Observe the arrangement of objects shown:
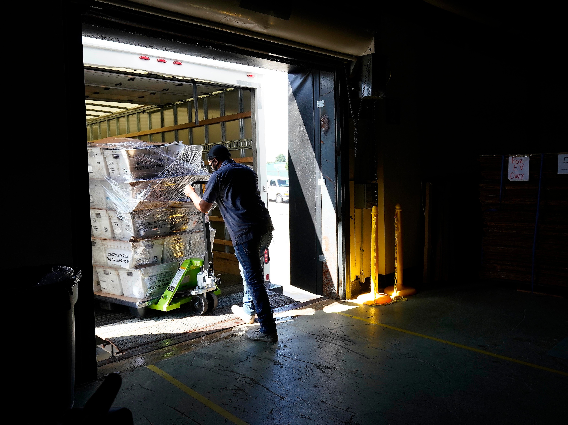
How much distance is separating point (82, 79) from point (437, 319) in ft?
15.2

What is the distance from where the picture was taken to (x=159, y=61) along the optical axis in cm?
554

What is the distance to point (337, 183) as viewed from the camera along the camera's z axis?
596 cm

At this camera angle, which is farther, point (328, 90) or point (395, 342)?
point (328, 90)

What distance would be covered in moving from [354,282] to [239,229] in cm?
231

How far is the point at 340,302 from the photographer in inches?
238

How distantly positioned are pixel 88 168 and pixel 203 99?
324 centimetres

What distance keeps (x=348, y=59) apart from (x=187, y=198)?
9.43ft

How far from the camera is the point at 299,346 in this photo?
4477mm

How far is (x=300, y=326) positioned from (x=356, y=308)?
1028 mm

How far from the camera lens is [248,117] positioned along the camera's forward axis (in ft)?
21.7

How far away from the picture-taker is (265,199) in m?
6.43

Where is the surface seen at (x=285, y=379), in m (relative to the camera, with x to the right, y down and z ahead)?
(0.01, 1.44, 3.75)

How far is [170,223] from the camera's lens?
19.5 ft

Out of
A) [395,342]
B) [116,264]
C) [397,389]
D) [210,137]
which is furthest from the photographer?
[210,137]

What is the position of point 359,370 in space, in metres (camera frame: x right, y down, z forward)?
(0.68, 1.42, 3.88)

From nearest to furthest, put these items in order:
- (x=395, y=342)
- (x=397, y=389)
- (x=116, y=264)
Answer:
(x=397, y=389) → (x=395, y=342) → (x=116, y=264)

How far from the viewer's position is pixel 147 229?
5602 mm

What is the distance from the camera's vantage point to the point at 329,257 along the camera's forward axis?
20.2ft

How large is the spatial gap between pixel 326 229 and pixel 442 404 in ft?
10.3

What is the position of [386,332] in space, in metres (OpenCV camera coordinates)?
(1.15, 1.34, 4.86)

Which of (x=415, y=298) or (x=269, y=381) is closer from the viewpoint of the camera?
(x=269, y=381)

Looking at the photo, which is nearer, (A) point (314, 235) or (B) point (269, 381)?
(B) point (269, 381)
